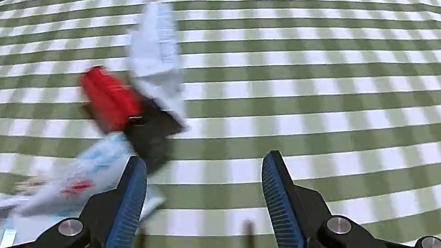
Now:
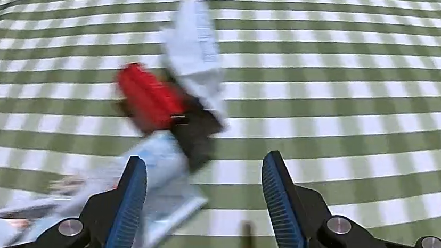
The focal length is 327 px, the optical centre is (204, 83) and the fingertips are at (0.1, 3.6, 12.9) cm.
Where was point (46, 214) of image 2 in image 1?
[10, 213]
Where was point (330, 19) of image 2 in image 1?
[299, 16]
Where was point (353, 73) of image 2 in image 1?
[320, 70]
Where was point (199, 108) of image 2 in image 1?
[156, 109]
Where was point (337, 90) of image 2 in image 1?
[302, 87]
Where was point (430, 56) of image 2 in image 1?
[404, 50]
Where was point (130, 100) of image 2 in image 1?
[93, 103]
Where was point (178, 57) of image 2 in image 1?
[140, 59]
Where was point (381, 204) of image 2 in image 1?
[345, 203]
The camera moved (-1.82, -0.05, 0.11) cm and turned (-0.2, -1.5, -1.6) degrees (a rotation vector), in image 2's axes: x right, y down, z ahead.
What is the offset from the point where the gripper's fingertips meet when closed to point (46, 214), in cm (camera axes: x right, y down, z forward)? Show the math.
Match in image 1: (10, 213)
Lens distortion: too large to triangulate
Depth by eye ≈ 13.1 cm
Right of the camera ≈ -7.3 cm
Down from the camera ≈ 6.1 cm
Offset = (right, down, depth) − fingertips = (-7.3, 6.1, 13.1) − (0.1, 3.6, 12.9) = (-7.4, 2.5, 0.2) cm
Would the fingertips close on that exact spot? no
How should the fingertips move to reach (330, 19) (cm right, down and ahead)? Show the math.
Match in image 1: (299, 16)
Lens distortion: too large to triangulate
Depth by eye ≈ 25.1 cm
Right of the camera ≈ 10.4 cm
Down from the camera ≈ -5.2 cm
Offset = (right, down, depth) − fingertips = (10.4, -5.2, 25.1) − (0.1, 3.6, 12.9) = (10.3, -8.8, 12.2) cm
Would the fingertips close on that exact spot? no
